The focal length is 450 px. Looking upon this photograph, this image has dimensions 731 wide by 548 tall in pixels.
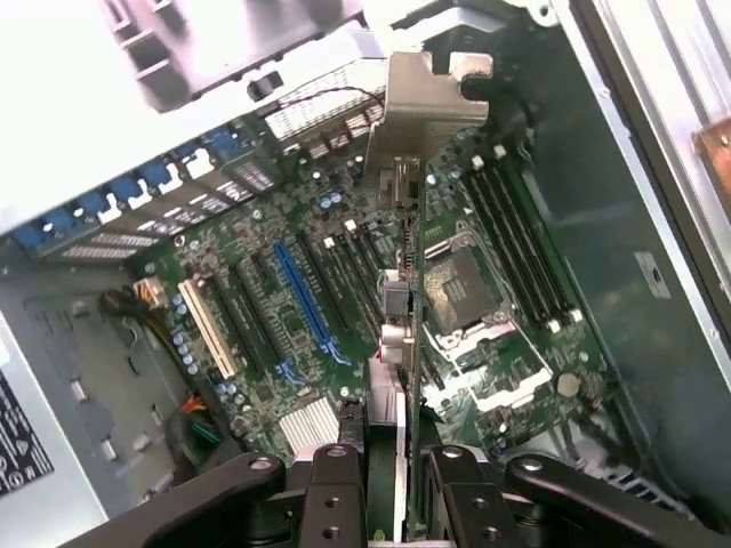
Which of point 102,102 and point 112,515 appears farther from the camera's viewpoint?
point 102,102

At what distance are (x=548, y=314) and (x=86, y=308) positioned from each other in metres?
0.348

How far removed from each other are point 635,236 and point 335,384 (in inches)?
9.63

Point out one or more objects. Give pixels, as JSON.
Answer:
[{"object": "gpu", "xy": [425, 103]}]

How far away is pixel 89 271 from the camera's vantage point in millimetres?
320

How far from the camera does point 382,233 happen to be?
376 mm

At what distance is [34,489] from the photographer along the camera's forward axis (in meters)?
0.232

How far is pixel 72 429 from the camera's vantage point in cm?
23.8

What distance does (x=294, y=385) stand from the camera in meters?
0.377

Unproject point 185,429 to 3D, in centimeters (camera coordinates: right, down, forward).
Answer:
(-12.8, 10.8, 32.0)

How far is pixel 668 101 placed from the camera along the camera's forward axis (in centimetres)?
40.2

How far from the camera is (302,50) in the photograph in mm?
223

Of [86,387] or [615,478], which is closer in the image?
[86,387]

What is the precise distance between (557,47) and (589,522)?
0.238 metres

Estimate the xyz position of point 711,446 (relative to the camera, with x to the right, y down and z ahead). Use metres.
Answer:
(0.222, 0.107, 0.285)

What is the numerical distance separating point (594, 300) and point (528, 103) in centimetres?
16.2

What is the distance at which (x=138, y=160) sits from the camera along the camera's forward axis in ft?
0.729

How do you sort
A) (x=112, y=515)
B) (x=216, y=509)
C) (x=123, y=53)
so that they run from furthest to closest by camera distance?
(x=123, y=53) > (x=112, y=515) > (x=216, y=509)
